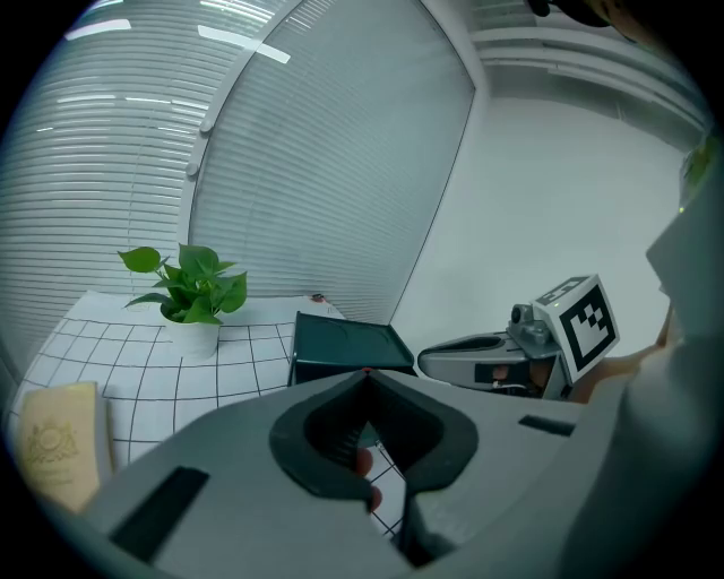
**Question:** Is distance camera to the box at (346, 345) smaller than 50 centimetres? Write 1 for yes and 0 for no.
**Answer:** 1

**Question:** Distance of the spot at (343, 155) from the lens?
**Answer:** 48.8 centimetres.

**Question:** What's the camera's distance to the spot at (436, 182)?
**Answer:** 83.5 centimetres.

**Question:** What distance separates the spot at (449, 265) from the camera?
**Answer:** 90.7 centimetres.

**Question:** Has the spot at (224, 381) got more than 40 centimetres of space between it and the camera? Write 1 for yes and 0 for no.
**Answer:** 0

